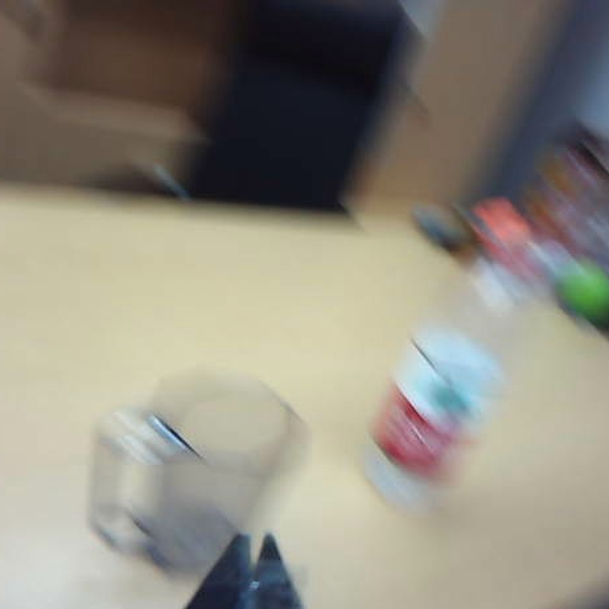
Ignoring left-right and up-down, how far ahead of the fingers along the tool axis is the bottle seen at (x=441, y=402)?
Looks like 0.290 metres.
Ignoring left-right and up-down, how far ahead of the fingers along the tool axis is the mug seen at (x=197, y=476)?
Looks like 0.172 metres.
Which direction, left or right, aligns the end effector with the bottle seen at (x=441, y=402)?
The bottle seen at (x=441, y=402)? right.
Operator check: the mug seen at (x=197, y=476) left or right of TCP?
The answer is left.
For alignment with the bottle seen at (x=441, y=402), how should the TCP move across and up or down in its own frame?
You'd move 0.101 metres right and 0.187 metres down.
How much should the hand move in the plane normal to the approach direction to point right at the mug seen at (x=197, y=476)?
Move 0.053 metres left and 0.147 metres down.
